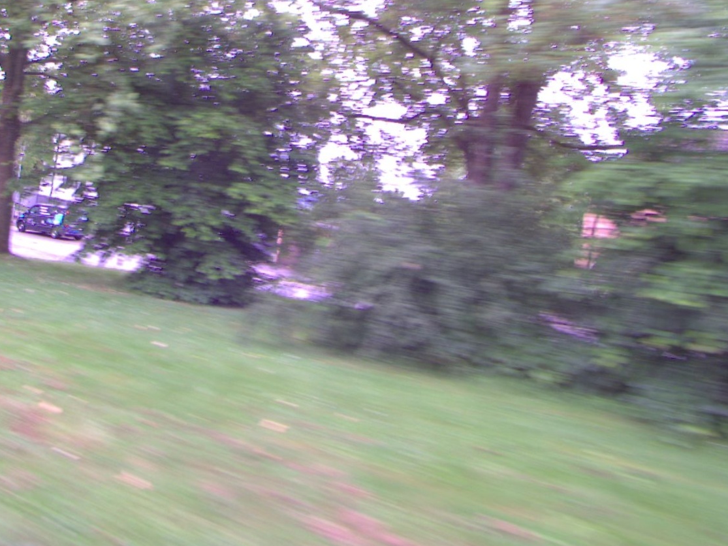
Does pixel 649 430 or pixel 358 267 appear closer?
pixel 649 430

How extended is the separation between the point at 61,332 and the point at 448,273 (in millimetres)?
4647

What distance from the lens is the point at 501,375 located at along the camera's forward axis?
24.5ft

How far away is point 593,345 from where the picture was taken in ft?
23.8

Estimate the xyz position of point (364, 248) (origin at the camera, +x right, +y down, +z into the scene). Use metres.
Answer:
(-0.01, -0.28, 7.79)

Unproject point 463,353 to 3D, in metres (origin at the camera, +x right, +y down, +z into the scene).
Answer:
(1.12, 0.88, 7.60)

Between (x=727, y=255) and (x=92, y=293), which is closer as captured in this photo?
(x=727, y=255)

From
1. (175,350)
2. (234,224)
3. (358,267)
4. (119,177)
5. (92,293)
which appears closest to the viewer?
(175,350)

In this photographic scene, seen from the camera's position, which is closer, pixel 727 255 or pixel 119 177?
pixel 727 255

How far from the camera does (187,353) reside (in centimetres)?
699

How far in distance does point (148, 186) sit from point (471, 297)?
703cm

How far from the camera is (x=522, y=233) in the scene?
947 centimetres

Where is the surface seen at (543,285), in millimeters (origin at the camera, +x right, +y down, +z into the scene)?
(1998, 132, 7601)

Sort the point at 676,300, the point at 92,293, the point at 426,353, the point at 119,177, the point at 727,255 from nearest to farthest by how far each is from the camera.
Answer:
the point at 676,300
the point at 727,255
the point at 426,353
the point at 92,293
the point at 119,177

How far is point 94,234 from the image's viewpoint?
12.8m

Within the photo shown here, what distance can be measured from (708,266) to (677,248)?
0.62 metres

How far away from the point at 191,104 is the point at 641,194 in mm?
8552

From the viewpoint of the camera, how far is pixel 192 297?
1255 cm

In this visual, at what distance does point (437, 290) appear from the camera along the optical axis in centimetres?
868

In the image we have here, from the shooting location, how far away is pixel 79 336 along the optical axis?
22.9 ft

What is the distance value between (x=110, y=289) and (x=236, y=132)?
14.1ft

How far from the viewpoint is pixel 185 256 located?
12691 millimetres

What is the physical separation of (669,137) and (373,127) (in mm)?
13271
